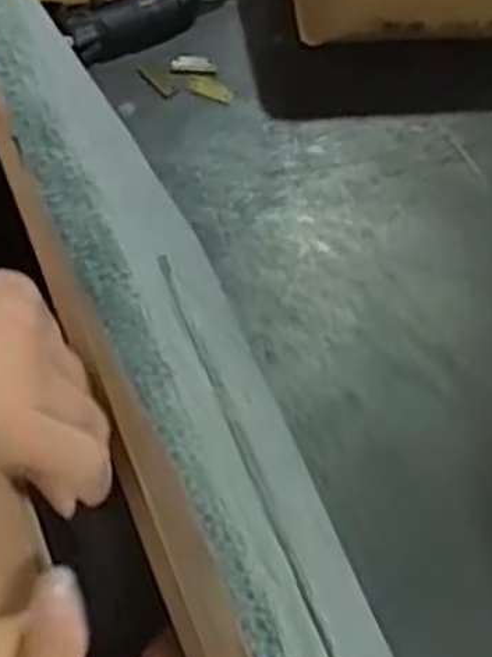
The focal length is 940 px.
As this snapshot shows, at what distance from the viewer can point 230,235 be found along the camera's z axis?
0.96 metres

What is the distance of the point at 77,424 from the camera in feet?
1.18

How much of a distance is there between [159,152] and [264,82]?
15.4 centimetres

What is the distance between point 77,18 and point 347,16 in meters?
0.29

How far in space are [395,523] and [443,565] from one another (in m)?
0.06

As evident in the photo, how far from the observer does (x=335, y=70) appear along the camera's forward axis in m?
1.06

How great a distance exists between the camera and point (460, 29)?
103.1cm

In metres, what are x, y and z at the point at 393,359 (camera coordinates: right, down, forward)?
(0.147, 0.029, 0.962)

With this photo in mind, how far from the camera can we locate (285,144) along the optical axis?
100.8cm

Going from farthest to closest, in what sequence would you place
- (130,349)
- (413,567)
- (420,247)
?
(420,247), (413,567), (130,349)

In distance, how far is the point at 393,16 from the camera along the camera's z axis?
3.238ft

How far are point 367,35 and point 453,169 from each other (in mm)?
173

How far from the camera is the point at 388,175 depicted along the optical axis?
100.8cm

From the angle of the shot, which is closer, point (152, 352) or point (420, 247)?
point (152, 352)

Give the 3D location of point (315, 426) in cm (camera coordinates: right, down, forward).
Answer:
(6.6, 9.3, 92.3)

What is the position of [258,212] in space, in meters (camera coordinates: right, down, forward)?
(0.013, -0.121, 0.972)

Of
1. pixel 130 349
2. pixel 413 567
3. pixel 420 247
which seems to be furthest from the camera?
pixel 420 247

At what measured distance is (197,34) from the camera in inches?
40.79

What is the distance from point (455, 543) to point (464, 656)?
0.10m

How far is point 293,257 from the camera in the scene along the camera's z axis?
96.4cm

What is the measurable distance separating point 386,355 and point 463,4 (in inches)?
14.75

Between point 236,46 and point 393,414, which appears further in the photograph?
point 236,46

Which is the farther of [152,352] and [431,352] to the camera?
[431,352]
